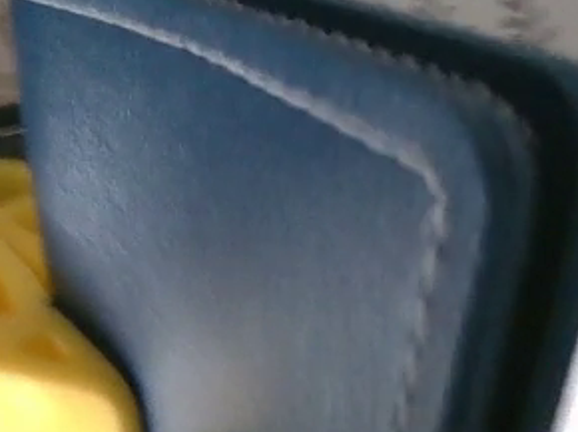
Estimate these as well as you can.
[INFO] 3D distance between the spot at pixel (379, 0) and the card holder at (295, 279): 193 mm.
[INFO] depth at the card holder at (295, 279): 57 mm.
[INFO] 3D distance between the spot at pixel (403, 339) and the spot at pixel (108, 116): 43 mm.
